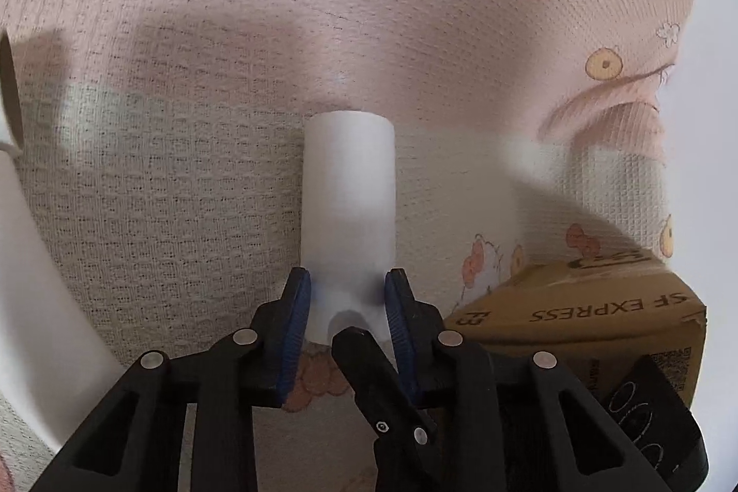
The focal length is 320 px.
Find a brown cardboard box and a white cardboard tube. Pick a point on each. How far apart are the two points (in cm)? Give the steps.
Brown cardboard box: pixel (601, 313), depth ~ 13.3 cm
White cardboard tube: pixel (348, 185), depth ~ 12.5 cm
Offset across the image ~ 16.2 cm
Depth offset = 13.3 - 12.5 = 0.8 cm
Straight-line distance = sqrt(offset across the image**2 + depth offset**2) = sqrt(16.2**2 + 0.8**2) = 16.2 cm
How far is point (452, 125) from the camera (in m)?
0.270
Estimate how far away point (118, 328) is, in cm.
8.2
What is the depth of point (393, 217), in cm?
13.6
